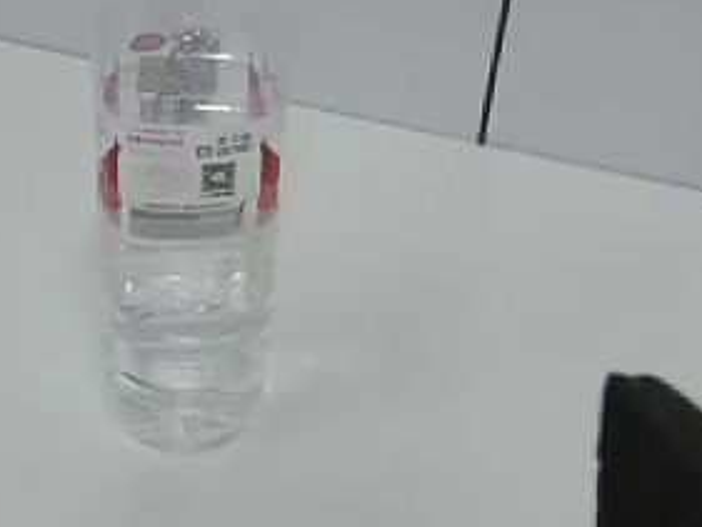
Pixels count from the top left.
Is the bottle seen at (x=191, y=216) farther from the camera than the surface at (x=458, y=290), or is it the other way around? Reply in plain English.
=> The surface at (x=458, y=290) is deeper.
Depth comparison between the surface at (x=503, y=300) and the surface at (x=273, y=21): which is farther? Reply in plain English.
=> Looks like the surface at (x=273, y=21).
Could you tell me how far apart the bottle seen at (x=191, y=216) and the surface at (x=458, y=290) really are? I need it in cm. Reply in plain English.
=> Close to 19.7 centimeters.
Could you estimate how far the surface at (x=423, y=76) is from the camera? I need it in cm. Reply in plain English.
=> Maybe 62.8 centimeters.
